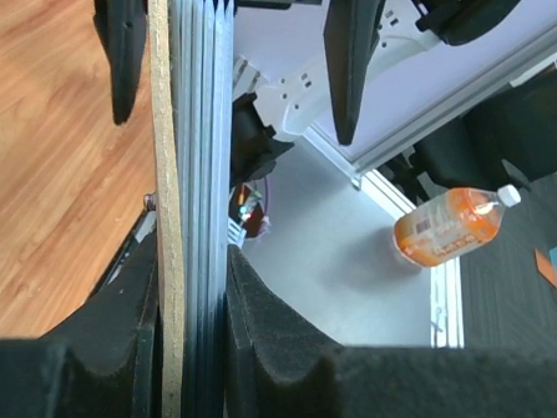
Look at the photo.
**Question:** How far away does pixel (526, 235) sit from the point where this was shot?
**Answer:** 4.10 m.

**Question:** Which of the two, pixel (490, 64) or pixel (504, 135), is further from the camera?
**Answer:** Pixel (504, 135).

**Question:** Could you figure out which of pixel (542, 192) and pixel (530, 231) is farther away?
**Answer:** Pixel (542, 192).

